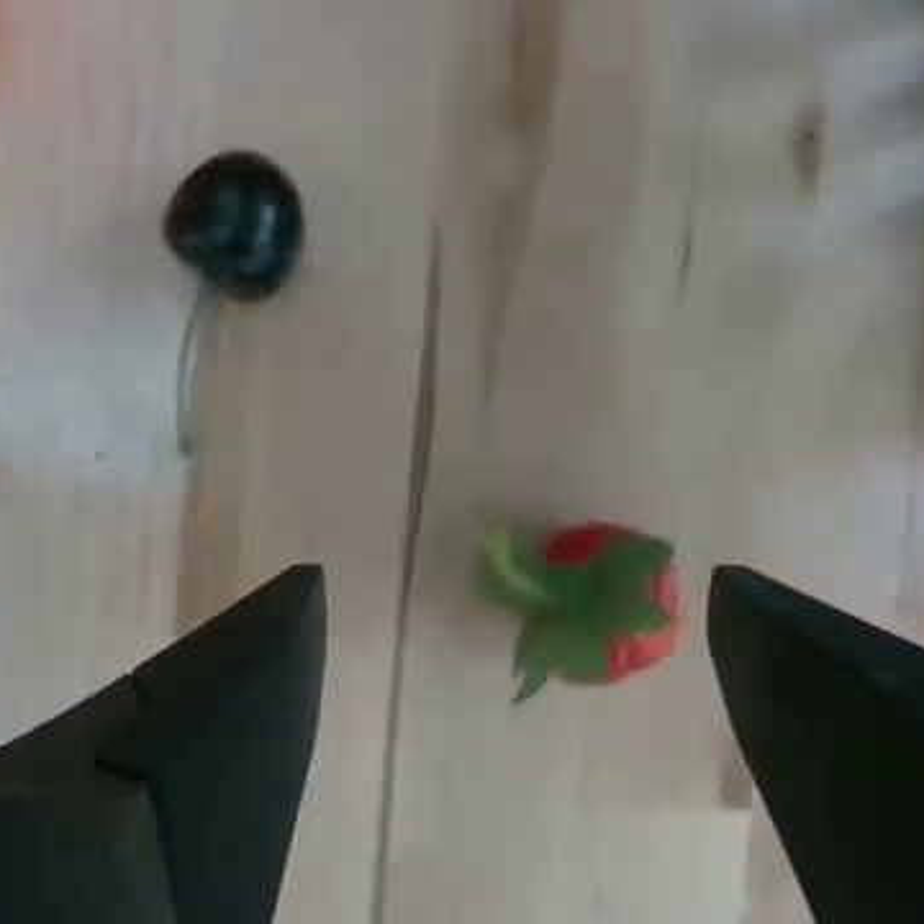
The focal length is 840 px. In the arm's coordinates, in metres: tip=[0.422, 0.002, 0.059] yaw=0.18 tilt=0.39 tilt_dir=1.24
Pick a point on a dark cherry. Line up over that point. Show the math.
Dark cherry: at (234, 219)
Going straight down, the gripper lands at: (448, 540)
Offset right in the picture ≈ -0.042 m
Offset up in the picture ≈ 0.058 m
Picture right, in the arm's axes = (cos(yaw), sin(yaw)) = (cos(0.18), sin(0.18)) = (0.984, 0.179)
Picture up, in the arm's axes = (-sin(yaw), cos(yaw)) = (-0.179, 0.984)
Move = offset right · picture right + offset up · picture up = -0.042 · (0.984, 0.179) + 0.058 · (-0.179, 0.984) = (-0.052, 0.050) m
Goal = tip + move = (0.422, 0.002) + (-0.052, 0.050) = (0.370, 0.052) m
Length of the move = √((-0.052)² + 0.050²) = 0.072 m
Lined up to begin with (within 0.02 m)? 0.072 ≥ 0.02, so no
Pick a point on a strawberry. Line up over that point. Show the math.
Strawberry: at (591, 604)
Going straight down, the gripper lands at: (448, 540)
Offset right in the picture ≈ 0.020 m
Offset up in the picture ≈ -0.009 m
Picture right, in the arm's axes = (cos(yaw), sin(yaw)) = (cos(0.18), sin(0.18)) = (0.984, 0.179)
Picture up, in the arm's axes = (-sin(yaw), cos(yaw)) = (-0.179, 0.984)
Move = offset right · picture right + offset up · picture up = 0.020 · (0.984, 0.179) + (-0.009) · (-0.179, 0.984) = (0.021, -0.005) m
Goal = tip + move = (0.422, 0.002) + (0.021, -0.005) = (0.443, -0.003) m
Length of the move = √(0.021² + (-0.005)²) = 0.022 m
Lined up to begin with (within 0.02 m)? 0.022 ≥ 0.02, so no
